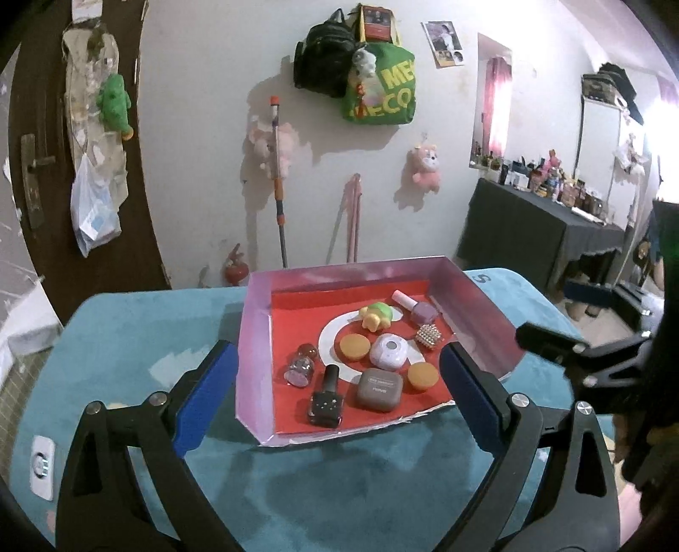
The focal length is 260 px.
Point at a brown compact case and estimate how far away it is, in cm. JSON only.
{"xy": [379, 389], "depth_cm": 25.6}
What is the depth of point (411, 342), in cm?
34.2
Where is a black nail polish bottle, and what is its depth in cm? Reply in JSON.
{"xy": [326, 397], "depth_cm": 24.2}
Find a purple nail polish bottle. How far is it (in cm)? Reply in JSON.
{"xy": [414, 309], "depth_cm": 36.7}
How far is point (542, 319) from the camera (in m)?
0.370
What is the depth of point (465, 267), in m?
1.655
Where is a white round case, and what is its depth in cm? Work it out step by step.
Location: (388, 350)
Edges: (371, 346), (407, 358)
Apparent size = √((407 − 371)² + (358 − 346)²) = 38 px
True size ≈ 4.6 cm
Depth = focal length × true size ÷ apparent size = 260 × 4.6 ÷ 38 = 31.5 cm
